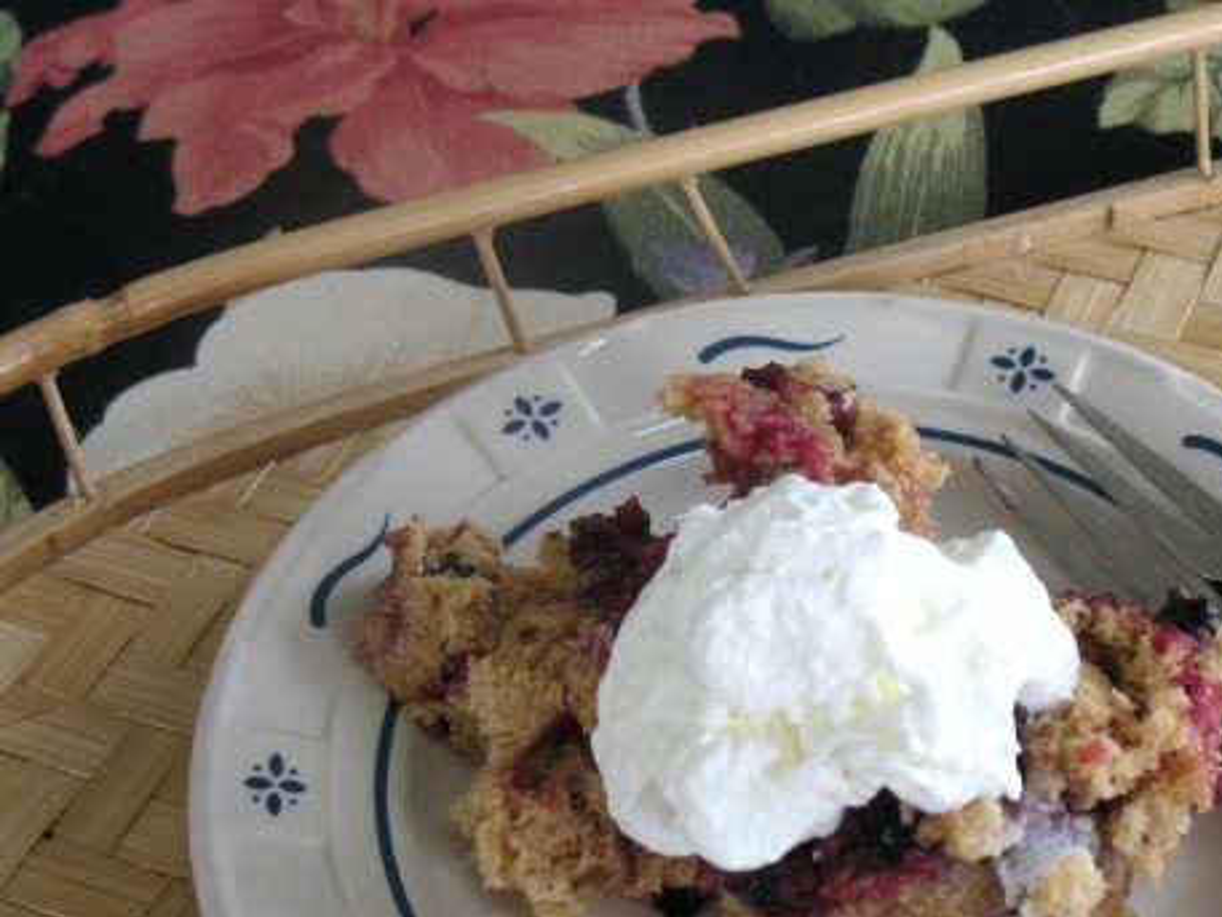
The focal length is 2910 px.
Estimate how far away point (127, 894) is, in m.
0.485
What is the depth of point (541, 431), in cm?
52.0
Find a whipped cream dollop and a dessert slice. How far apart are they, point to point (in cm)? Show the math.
Whipped cream dollop: at (819, 675), depth ≈ 42.9 cm
Dessert slice: at (886, 851), depth ≈ 44.5 cm
Difference across the image ≈ 2.9 cm
Depth difference = 44.5 - 42.9 = 1.6 cm
Distance = √(difference across the image² + depth difference²) = √(2.9² + 1.6²) = 3.3 cm
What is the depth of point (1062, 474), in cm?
51.4
